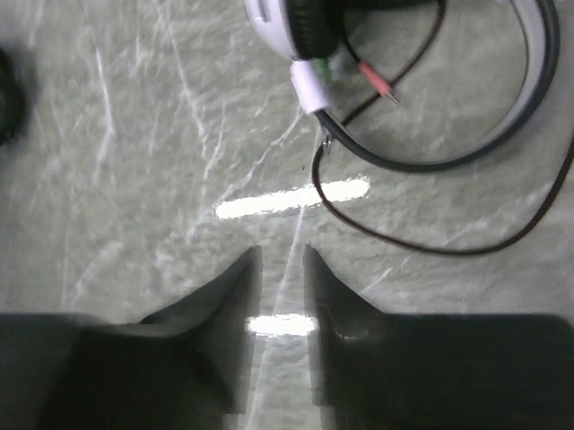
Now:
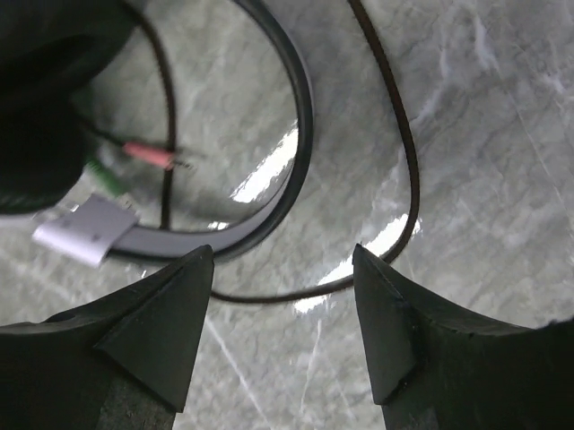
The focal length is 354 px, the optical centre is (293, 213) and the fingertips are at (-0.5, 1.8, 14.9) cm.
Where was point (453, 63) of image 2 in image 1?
out of view
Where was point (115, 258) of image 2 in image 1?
[318, 117]
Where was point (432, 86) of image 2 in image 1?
out of view
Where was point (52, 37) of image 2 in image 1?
out of view
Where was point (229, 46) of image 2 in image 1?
[485, 53]
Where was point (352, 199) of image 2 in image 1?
[487, 196]
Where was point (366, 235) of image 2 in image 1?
[478, 227]
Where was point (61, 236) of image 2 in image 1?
[308, 78]
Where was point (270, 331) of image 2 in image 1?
[342, 254]
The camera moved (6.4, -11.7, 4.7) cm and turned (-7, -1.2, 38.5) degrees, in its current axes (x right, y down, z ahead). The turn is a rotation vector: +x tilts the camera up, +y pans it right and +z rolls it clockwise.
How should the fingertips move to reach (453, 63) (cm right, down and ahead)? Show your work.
Match in image 1: out of view, so can't triangulate
Depth by eye ≈ 15.3 cm
Right of the camera = (x - centre x) * depth / focal length = (453 - 293) * 15.3 / 354 = 6.9 cm
Down from the camera = (y - centre y) * depth / focal length = (63 - 213) * 15.3 / 354 = -6.5 cm
Offset = (right, down, depth) - fingertips = (6.9, -6.5, 15.3) - (-0.5, 1.8, 14.9) = (7.4, -8.3, 0.4) cm
If I closed now, would that point be between the fingertips? no
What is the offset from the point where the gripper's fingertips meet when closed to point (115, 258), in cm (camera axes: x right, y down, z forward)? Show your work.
Match in image 1: (318, 117)
Lens distortion: small
With the camera's turn undone = (318, 117) rotated by (7, 1.2, -38.5) degrees = (244, 75)
Parallax in y = 75 - 258 = -183 px
Pixels from centre = 75 - 213 = -138 px
Depth = (focal length * move down - pixels from centre * move ahead) / parallax = (354 * (-11.7) - (-138) * 4.7) / (-183) = (-4141.8 - (-648.6)) / (-183) = -3493.2 / (-183) = 19.1 cm
Right of the camera = (x - centre x) * depth / focal length = (115 - 293) * 19.1 / 354 = -9.6 cm
Down from the camera = (y - centre y) * depth / focal length = (258 - 213) * 19.1 / 354 = 2.4 cm
Offset = (right, down, depth) - fingertips = (-9.6, 2.4, 19.1) - (-0.5, 1.8, 14.9) = (-9.1, 0.6, 4.2) cm
If I closed now, would that point be between the fingertips? no
